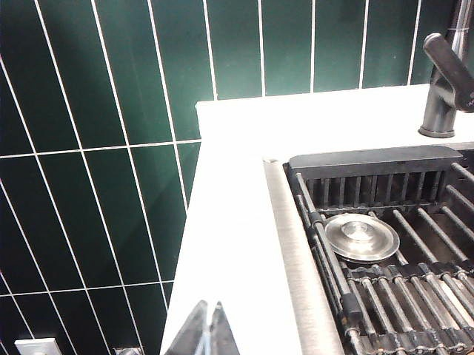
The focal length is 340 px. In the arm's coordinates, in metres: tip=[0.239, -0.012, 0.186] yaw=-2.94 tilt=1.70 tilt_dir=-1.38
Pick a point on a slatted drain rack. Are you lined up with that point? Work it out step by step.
Slatted drain rack: pixel (407, 303)
Going straight down, the gripper lands: below the picture
Gap right in the picture ≈ 0.145 m
Gap up in the picture ≈ 0.176 m
Picture right, in the arm's axes = (cos(yaw), sin(yaw)) = (cos(-2.94), sin(-2.94)) = (-0.980, -0.200)
Picture up, in the arm's axes = (-sin(yaw), cos(yaw)) = (0.200, -0.980)
Move = gap right · picture right + gap up · picture up = 0.145 · (-0.980, -0.200) + 0.176 · (0.200, -0.980) = (-0.107, -0.201) m
Target = tip + move = (0.239, -0.012) + (-0.107, -0.201) = (0.132, -0.213) m
Length of the move = √((-0.107)² + (-0.201)²) = 0.228 m
Lined up (within 0.02 m)? 0.228 ≥ 0.02, so no
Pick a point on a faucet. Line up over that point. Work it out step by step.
Faucet: pixel (452, 83)
Going straight down, the gripper lands: below the picture
Gap right in the picture ≈ 0.255 m
Gap up in the picture ≈ 0.341 m
Picture right, in the arm's axes = (cos(yaw), sin(yaw)) = (cos(-2.94), sin(-2.94)) = (-0.980, -0.200)
Picture up, in the arm's axes = (-sin(yaw), cos(yaw)) = (0.200, -0.980)
Move = gap right · picture right + gap up · picture up = 0.255 · (-0.980, -0.200) + 0.341 · (0.200, -0.980) = (-0.182, -0.385) m
Target = tip + move = (0.239, -0.012) + (-0.182, -0.385) = (0.057, -0.397) m
Length of the move = √((-0.182)² + (-0.385)²) = 0.426 m
Already lined up (within 0.02 m)? 0.426 ≥ 0.02, so no
